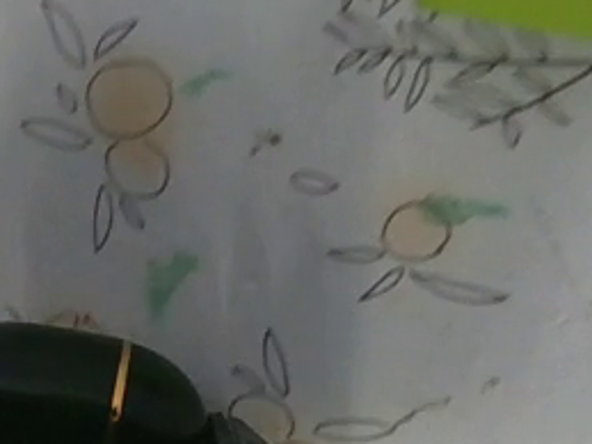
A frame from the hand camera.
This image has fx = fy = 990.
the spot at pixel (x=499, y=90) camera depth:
0.13 m
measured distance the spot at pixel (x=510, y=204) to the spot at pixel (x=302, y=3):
0.04 m
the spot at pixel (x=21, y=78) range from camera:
0.14 m
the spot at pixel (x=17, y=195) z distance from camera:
0.15 m
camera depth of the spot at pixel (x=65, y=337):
0.13 m
